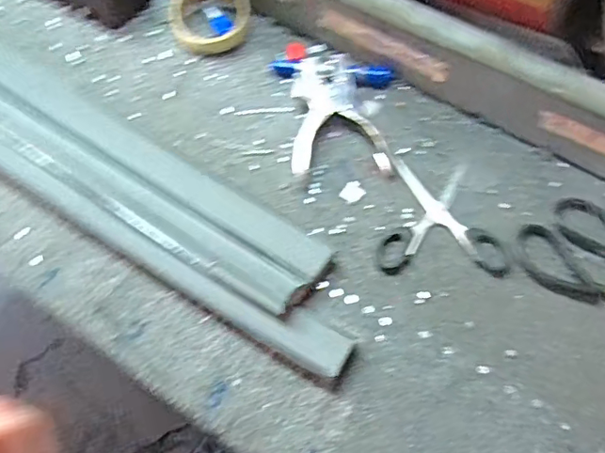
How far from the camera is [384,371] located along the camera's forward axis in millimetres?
466

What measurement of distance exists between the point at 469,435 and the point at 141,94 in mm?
488

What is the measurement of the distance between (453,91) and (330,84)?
13.3cm

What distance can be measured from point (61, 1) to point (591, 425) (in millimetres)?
751

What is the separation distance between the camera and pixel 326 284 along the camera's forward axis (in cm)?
50.9

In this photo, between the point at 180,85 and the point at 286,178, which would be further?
the point at 180,85

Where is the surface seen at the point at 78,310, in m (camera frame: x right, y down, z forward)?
(-0.207, 0.078, 0.512)

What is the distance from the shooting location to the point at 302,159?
55.6cm

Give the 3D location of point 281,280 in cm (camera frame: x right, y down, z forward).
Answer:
(-1.8, 4.8, 47.9)

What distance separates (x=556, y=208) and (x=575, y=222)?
2.2cm

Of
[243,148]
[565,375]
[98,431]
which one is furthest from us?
[98,431]

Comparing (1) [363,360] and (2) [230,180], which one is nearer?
(1) [363,360]

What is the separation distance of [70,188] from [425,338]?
0.36 m

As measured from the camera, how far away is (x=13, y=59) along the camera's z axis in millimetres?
630

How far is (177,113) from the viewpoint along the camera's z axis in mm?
603

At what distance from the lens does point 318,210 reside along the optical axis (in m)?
0.54

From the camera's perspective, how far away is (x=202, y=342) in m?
0.49

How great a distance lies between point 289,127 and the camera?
1.946ft

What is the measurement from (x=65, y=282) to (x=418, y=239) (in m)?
0.34

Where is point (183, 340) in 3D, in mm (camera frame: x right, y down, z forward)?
(-107, 104, 496)

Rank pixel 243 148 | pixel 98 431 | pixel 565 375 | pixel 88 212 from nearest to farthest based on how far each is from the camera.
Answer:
pixel 565 375
pixel 88 212
pixel 243 148
pixel 98 431

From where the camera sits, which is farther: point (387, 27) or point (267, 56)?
point (267, 56)

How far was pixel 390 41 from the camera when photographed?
22.40 inches
